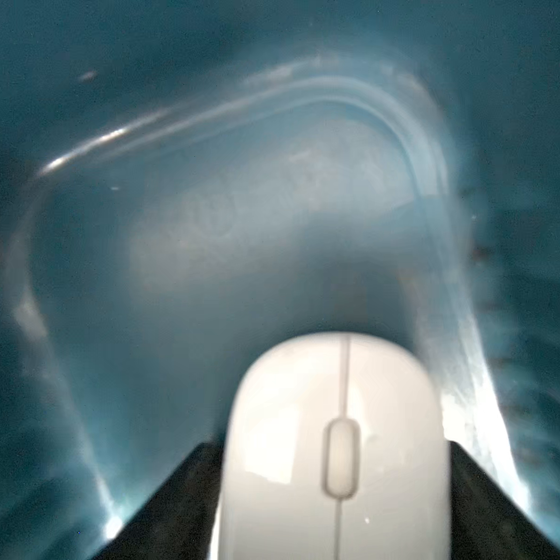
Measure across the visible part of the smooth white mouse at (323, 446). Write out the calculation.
True size ≈ 5.2 cm
Endpoints: (225, 446), (447, 446)
Size in the image = 447 − 225 = 222 px
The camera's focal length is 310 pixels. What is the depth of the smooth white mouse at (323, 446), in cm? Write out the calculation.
Distance from the camera = focal length × true size ÷ size in the image = 310 × 5.2 ÷ 222 = 7.3 cm
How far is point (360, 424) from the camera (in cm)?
7.0
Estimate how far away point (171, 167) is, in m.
0.086
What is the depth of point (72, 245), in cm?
8.9
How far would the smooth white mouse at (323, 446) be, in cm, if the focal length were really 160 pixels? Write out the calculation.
Distance from the camera = focal length × true size ÷ size in the image = 160 × 5.2 ÷ 222 = 3.7 cm
